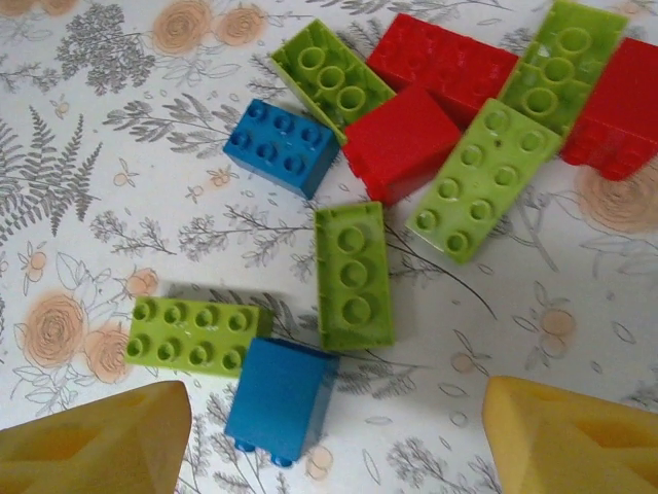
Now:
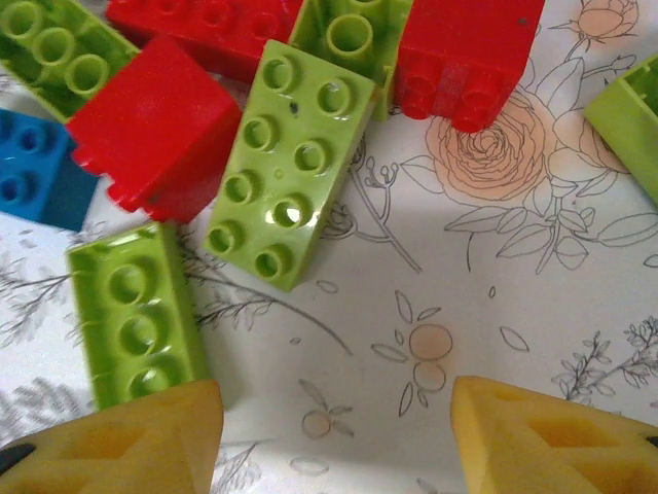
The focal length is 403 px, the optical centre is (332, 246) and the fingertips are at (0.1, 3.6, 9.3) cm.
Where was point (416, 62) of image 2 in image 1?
[590, 127]
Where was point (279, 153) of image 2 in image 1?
[479, 171]
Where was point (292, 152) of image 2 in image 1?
[491, 172]
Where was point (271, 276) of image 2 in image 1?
[456, 251]
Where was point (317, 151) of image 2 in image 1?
[509, 174]
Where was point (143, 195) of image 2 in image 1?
[386, 182]
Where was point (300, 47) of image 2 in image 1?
[510, 106]
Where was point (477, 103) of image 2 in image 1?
[629, 161]
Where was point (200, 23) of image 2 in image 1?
[436, 78]
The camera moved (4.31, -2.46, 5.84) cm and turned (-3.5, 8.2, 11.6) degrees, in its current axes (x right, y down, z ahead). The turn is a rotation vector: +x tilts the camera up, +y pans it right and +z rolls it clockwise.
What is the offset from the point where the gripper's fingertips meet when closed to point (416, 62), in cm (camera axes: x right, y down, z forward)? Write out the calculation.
In image 1: (590, 127)
Lens distortion: small
Corrected for the turn = (590, 127) rotated by (3.5, -8.2, -11.6) degrees = (491, 68)
Shift in x = 491 − 416 = 75 px
Pixels from centre = 491 − 332 = 159 px
Depth = (focal length × move right − pixels from centre × move ahead) / shift = (403 × 4.31 − 159 × 5.84) / 75 = (1736.93 − 928.56) / 75 = 808.37 / 75 = 10.8 cm
Right of the camera = (x − centre x) × depth / focal length = (416 − 332) × 10.8 / 403 = 2.3 cm
Down from the camera = (y − centre y) × depth / focal length = (62 − 246) × 10.8 / 403 = -4.9 cm
From the fingertips = (right, down, depth) − fingertips = (2.3, -4.9, 10.8) − (0.1, 3.6, 9.3) = (2.2, -8.5, 1.5) cm
Would the fingertips close on that exact spot? no
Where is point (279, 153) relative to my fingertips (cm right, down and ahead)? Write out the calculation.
In image 1: (479, 171)
Lens distortion: small
Corrected for the turn = (479, 171) rotated by (3.5, -8.2, -11.6) degrees = (399, 127)
Shift in x = 399 − 279 = 120 px
Pixels from centre = 399 − 332 = 67 px
Depth = (focal length × move right − pixels from centre × move ahead) / shift = (403 × 4.31 − 67 × 5.84) / 120 = (1736.93 − 391.28) / 120 = 1345.65 / 120 = 11.2 cm
Right of the camera = (x − centre x) × depth / focal length = (279 − 332) × 11.2 / 403 = -1.5 cm
Down from the camera = (y − centre y) × depth / focal length = (153 − 246) × 11.2 / 403 = -2.6 cm
From the fingertips = (right, down, depth) − fingertips = (-1.5, -2.6, 11.2) − (0.1, 3.6, 9.3) = (-1.6, -6.2, 1.9) cm
Would the fingertips close on that exact spot? no
